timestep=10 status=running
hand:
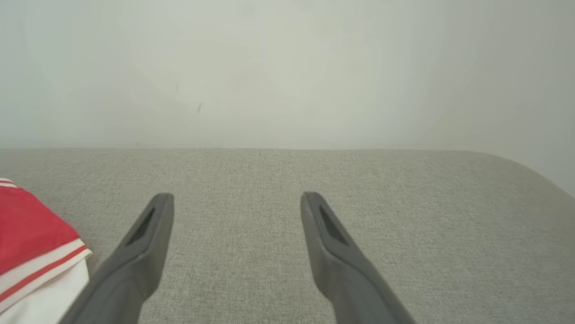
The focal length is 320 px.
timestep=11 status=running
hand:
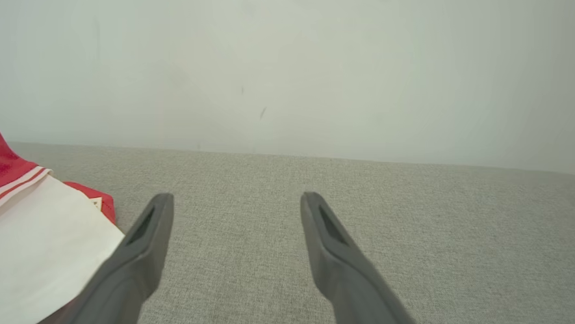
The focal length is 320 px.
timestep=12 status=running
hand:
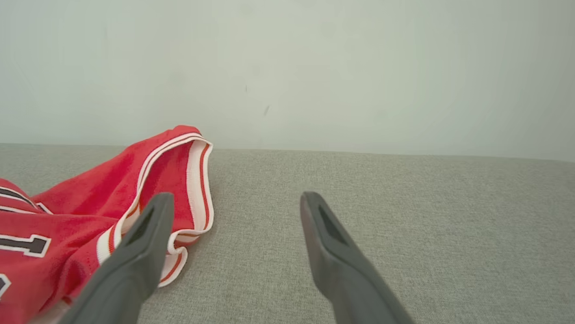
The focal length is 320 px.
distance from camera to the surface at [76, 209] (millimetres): 221
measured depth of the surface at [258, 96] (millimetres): 506
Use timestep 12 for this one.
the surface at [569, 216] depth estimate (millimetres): 286
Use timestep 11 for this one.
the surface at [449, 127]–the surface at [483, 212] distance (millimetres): 228
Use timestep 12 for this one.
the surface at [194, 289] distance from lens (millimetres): 202
